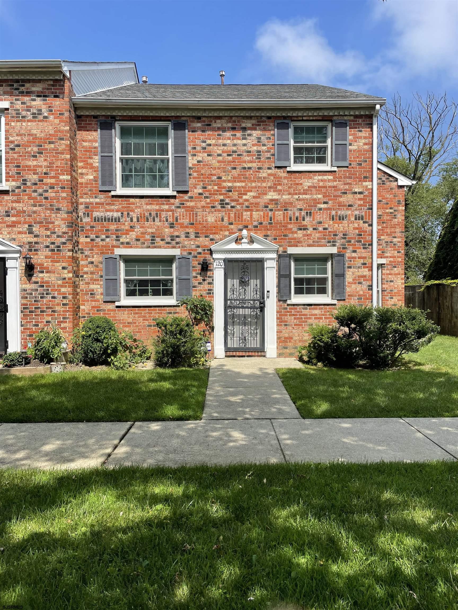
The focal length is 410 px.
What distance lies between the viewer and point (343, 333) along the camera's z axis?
9.41m

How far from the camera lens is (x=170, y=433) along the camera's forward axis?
4719mm

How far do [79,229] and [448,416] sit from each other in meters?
8.68

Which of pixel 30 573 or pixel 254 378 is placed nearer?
pixel 30 573

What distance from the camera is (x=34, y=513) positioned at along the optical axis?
115 inches

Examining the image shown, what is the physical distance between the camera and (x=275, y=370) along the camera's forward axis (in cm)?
850

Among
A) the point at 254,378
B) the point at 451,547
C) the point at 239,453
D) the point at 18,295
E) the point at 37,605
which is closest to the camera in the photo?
the point at 37,605

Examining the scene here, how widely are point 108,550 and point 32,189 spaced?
8873 millimetres

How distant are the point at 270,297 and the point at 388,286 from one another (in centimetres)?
333

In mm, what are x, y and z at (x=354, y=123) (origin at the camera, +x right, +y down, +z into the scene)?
(3127, -4534, 10117)

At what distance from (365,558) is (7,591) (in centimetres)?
202

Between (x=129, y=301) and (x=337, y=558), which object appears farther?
(x=129, y=301)

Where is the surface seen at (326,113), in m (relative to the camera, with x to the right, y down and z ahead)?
(2.41, -4.74, 10.03)

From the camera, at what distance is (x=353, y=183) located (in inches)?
400

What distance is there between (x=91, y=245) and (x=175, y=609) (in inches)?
357

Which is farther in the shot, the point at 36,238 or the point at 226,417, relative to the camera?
the point at 36,238

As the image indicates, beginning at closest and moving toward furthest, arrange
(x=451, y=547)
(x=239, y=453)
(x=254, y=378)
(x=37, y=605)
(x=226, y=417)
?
1. (x=37, y=605)
2. (x=451, y=547)
3. (x=239, y=453)
4. (x=226, y=417)
5. (x=254, y=378)

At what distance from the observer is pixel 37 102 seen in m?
9.28

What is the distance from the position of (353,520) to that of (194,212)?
27.5 feet

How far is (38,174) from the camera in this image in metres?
9.35

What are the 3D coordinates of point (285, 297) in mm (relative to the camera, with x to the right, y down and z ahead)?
(1417, -195, 10117)

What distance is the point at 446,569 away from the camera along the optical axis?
2.33m

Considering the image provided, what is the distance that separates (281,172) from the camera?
398 inches
